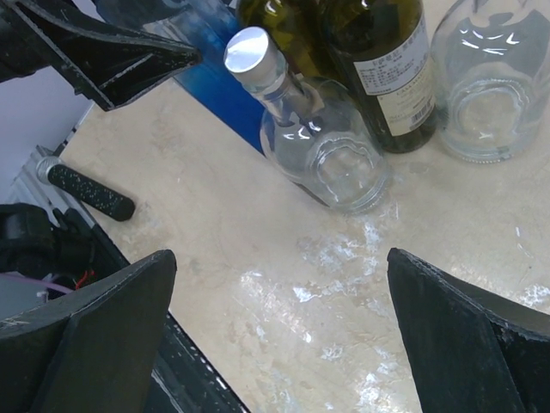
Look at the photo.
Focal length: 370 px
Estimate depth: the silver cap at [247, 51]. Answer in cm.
22.9 cm
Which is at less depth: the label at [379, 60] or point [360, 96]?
the label at [379, 60]
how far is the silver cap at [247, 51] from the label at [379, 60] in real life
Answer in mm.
98 mm
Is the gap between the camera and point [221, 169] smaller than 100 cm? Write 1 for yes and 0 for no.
1
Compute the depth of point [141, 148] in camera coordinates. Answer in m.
0.615 m
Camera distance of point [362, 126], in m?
0.317 m
